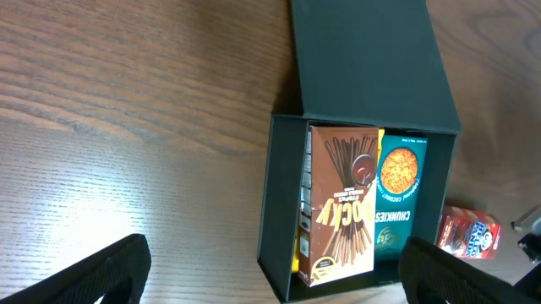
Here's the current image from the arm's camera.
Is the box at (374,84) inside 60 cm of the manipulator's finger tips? Yep.
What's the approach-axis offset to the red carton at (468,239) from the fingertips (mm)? Roughly 241 mm.
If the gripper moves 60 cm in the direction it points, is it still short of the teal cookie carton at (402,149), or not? Nope.
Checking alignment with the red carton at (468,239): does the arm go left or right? Looks like right.
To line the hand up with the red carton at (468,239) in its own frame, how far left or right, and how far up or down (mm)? Go 297 mm right and 227 mm down.
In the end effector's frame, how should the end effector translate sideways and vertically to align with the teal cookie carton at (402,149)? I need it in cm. It's 15.7 cm right and 7.0 cm down.
